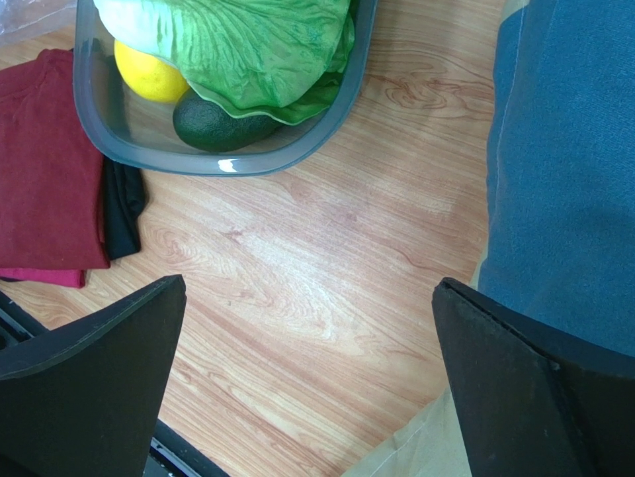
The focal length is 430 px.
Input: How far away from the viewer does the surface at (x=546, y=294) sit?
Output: approximately 18.1 cm
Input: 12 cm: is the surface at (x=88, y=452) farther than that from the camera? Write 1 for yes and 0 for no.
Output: 0
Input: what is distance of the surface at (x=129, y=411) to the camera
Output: approximately 10.5 cm
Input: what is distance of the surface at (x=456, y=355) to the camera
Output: approximately 12.7 cm
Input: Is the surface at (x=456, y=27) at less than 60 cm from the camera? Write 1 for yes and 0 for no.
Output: 1
